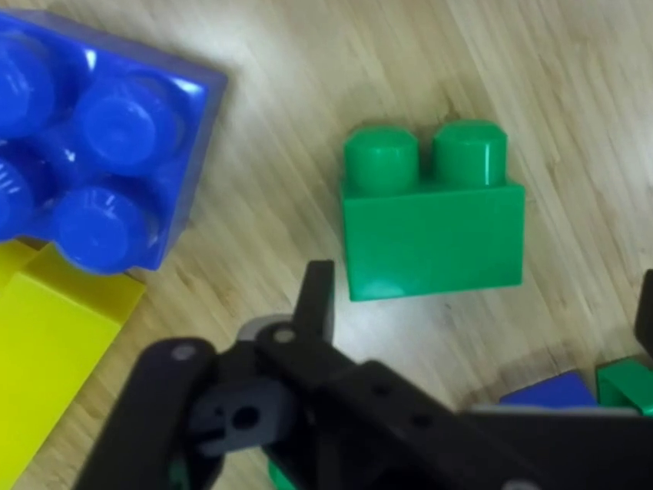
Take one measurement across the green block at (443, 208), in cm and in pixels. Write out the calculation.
True size ~ 6.2 cm
Edges: (342, 215), (524, 203)
Apparent size = sqrt((524 - 342)**2 + (215 - 203)**2) = 182 px
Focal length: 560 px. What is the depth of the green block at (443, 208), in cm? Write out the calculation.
Distance from the camera = focal length * true size / apparent size = 560 * 6.2 / 182 = 19.1 cm
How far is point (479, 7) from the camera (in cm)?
20.0
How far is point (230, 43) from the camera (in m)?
0.194
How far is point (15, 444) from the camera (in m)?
0.197
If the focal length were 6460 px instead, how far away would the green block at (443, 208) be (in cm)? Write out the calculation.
Distance from the camera = focal length * true size / apparent size = 6460 * 6.2 / 182 = 220.1 cm
